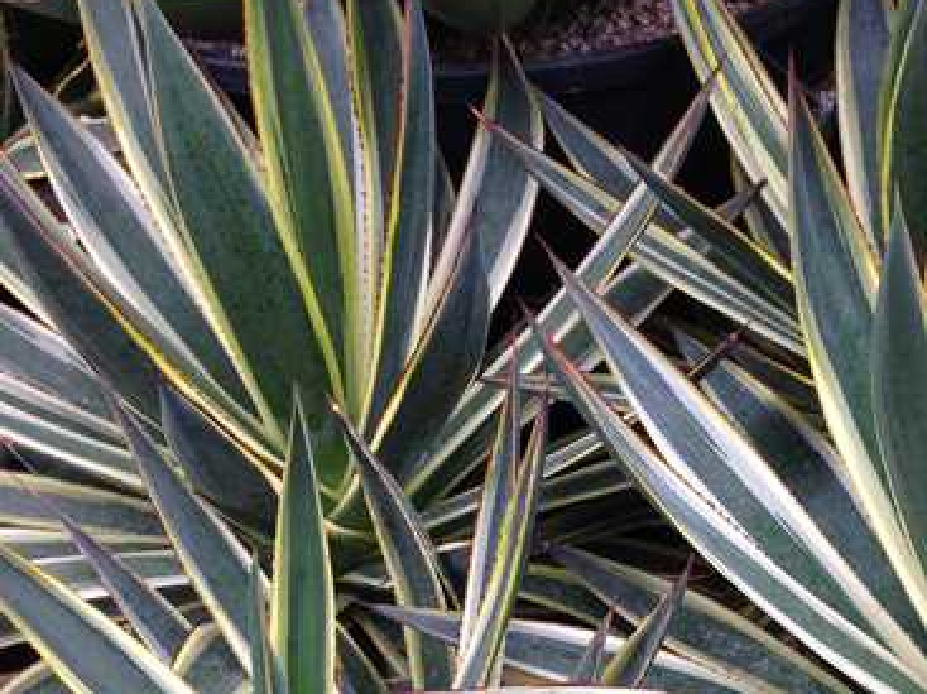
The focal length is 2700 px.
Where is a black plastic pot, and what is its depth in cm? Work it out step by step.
Pixel: (617, 74)
Endpoints: (228, 94), (829, 49)
Size in pixels = √((829 - 228)² + (94 - 49)²) = 603 px
Real size ≈ 34.9 cm
Distance from the camera = focal length · real size / size in pixels = 2700 · 34.9 / 603 = 156.3 cm
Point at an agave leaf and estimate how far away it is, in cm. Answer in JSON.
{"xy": [301, 135], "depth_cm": 133.7}
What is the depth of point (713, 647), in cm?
126.4
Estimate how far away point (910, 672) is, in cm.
120.4
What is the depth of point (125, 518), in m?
1.397
